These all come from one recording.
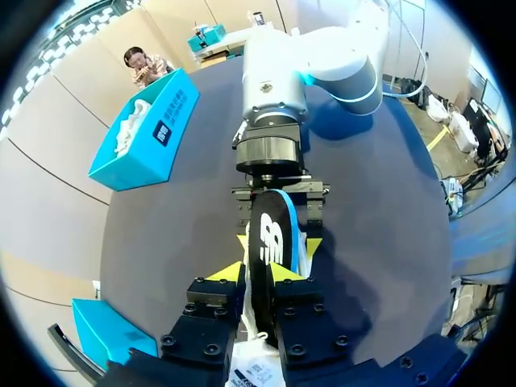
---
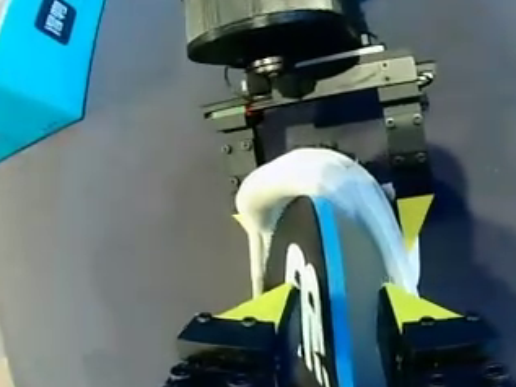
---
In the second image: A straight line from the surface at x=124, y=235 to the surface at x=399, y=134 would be 26.4 centimeters long.
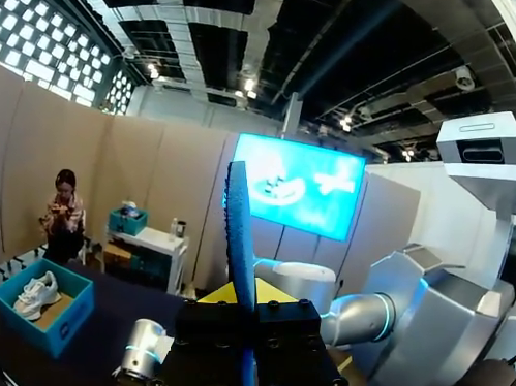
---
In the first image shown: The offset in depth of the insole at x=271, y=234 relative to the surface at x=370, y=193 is -11.4 centimeters.
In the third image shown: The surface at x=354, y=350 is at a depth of 44.9 centimeters.
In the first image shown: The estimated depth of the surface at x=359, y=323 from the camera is 17.7 centimeters.
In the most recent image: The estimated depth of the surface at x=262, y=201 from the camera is 174.6 centimeters.
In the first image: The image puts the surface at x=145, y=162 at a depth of 31.9 centimeters.
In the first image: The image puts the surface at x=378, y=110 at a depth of 30.1 centimeters.
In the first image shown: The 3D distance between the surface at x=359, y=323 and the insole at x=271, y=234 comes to 23.1 centimeters.
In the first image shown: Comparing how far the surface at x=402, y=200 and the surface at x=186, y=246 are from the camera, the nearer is the surface at x=402, y=200.
